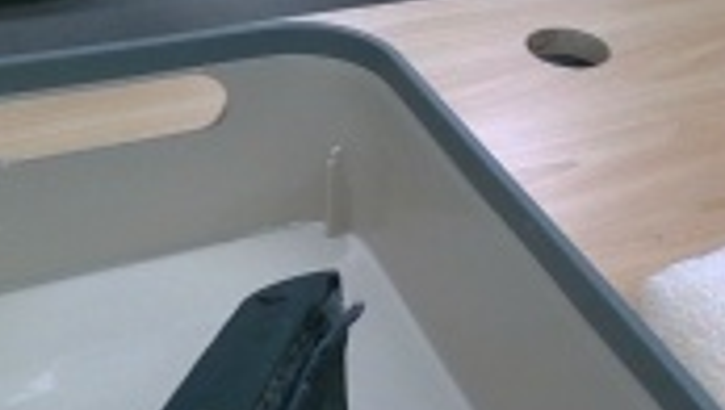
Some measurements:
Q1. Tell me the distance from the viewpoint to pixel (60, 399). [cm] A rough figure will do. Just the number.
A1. 31

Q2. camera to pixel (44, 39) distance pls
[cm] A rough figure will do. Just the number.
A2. 171

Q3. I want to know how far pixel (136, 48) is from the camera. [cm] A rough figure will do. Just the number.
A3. 32

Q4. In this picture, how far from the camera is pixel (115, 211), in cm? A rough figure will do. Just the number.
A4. 35

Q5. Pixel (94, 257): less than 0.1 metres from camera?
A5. no

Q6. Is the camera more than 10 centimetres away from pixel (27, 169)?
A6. yes

